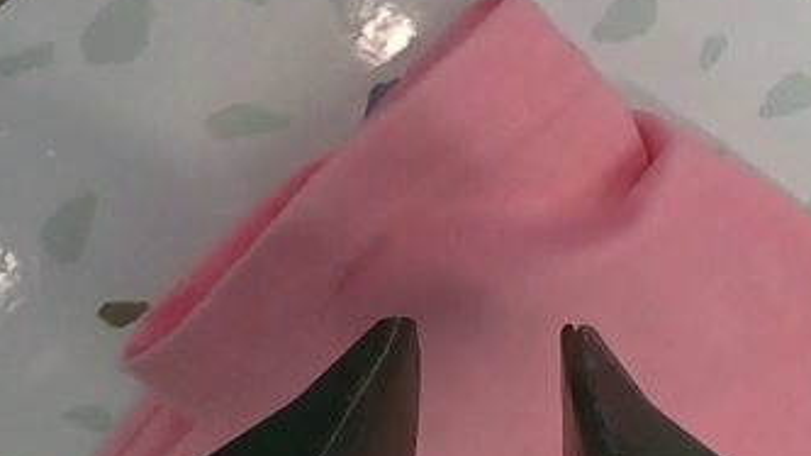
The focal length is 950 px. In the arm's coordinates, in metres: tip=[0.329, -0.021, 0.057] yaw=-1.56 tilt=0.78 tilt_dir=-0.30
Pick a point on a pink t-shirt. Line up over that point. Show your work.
Pink t-shirt: pixel (719, 301)
Spot straight below the gripper: (441, 296)
Offset right in the picture ≈ 0.062 m
Offset up in the picture ≈ -0.007 m
Picture right, in the arm's axes = (cos(yaw), sin(yaw)) = (cos(-1.56), sin(-1.56)) = (0.011, -1.000)
Picture up, in the arm's axes = (-sin(yaw), cos(yaw)) = (1.000, 0.011)
Move = offset right · picture right + offset up · picture up = 0.062 · (0.011, -1.000) + (-0.007) · (1.000, 0.011) = (-0.006, -0.062) m
Goal = tip + move = (0.329, -0.021) + (-0.006, -0.062) = (0.323, -0.083) m
Length of the move = √((-0.006)² + (-0.062)²) = 0.062 m
Already lined up (within 0.02 m)? 0.062 ≥ 0.02, so no
